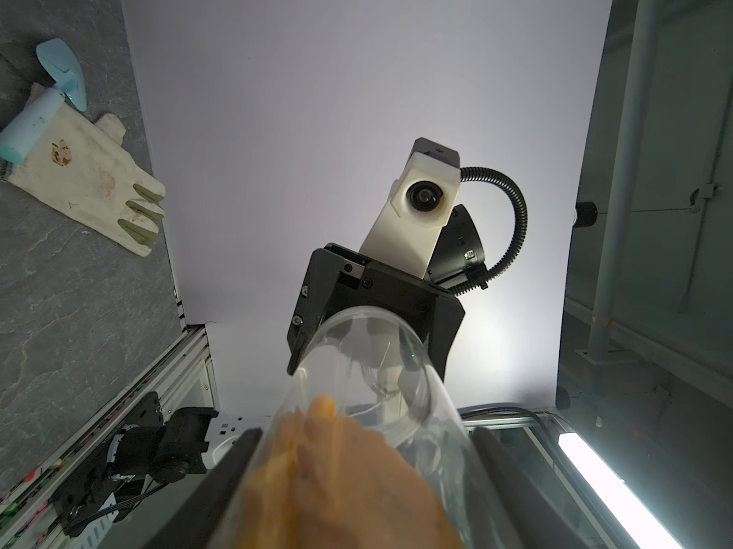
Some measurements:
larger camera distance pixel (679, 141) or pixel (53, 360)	Pixel (679, 141).
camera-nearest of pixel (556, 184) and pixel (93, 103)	Pixel (93, 103).
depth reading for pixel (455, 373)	82.6 cm.
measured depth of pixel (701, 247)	210.0 cm.
